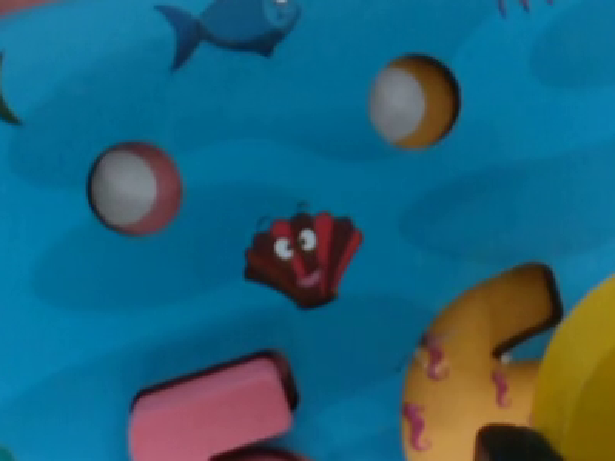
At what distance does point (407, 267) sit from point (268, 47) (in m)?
0.034

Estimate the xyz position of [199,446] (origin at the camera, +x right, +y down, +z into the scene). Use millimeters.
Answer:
(-14, 28, 120)

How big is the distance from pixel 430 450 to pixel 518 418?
1.3 cm

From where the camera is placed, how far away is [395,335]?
0.127 m

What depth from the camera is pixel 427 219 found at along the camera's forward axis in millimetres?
126

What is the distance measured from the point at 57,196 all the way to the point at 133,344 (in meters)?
0.022

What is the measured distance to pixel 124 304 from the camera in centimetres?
12.3

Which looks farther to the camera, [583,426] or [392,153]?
[392,153]

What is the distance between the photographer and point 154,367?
124 millimetres

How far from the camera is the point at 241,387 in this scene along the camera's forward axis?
0.121 meters

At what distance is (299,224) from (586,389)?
0.142 ft

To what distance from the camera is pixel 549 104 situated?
0.127 meters

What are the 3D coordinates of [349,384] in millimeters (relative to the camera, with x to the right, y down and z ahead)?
(6, 21, 127)

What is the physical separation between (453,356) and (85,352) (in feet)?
0.163

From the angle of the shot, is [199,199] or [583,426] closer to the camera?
[583,426]

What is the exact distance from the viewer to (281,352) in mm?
126

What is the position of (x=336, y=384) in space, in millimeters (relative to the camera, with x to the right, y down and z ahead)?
(4, 21, 127)

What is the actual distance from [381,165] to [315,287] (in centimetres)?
1.8

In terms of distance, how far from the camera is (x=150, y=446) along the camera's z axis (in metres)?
0.120

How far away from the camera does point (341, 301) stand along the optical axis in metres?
0.126
